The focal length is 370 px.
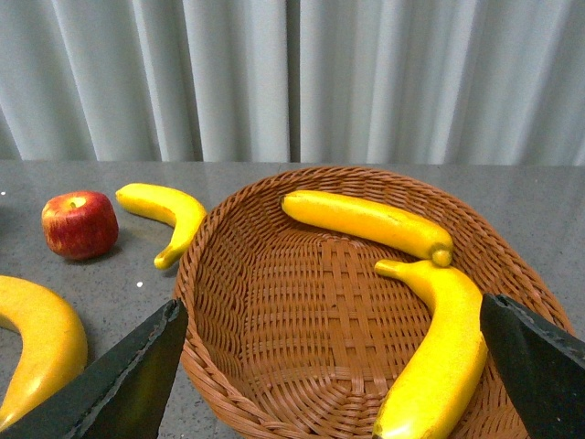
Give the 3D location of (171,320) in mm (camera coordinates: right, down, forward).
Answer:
(-30, 24, 89)

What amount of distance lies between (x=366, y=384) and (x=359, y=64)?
50.8 centimetres

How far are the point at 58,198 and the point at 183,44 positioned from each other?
35.3 centimetres

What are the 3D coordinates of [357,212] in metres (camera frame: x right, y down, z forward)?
(0.067, -0.012, 0.379)

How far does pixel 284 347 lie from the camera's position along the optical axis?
274 millimetres

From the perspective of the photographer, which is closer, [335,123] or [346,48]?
[346,48]

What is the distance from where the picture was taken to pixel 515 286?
26.5cm

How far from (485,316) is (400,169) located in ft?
1.857

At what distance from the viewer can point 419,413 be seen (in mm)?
190

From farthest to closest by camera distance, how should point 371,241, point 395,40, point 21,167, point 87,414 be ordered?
point 21,167
point 395,40
point 371,241
point 87,414

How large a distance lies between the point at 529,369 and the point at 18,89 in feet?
2.606

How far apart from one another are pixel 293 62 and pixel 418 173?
10.86 inches

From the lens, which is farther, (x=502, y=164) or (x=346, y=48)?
(x=502, y=164)

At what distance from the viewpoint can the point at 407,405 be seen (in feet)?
0.638

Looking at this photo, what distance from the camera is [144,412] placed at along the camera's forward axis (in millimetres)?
78

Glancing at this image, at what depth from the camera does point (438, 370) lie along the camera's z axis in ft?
0.699

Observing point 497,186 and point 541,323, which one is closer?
point 541,323

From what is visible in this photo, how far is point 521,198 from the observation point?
20.57 inches

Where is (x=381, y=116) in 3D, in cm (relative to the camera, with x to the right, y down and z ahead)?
(15.1, -18.3, 61.9)

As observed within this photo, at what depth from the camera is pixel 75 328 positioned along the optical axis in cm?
25.8

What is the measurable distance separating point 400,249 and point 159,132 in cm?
47.5

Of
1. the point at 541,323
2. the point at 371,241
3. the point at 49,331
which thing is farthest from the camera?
the point at 371,241

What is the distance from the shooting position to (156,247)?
0.412m
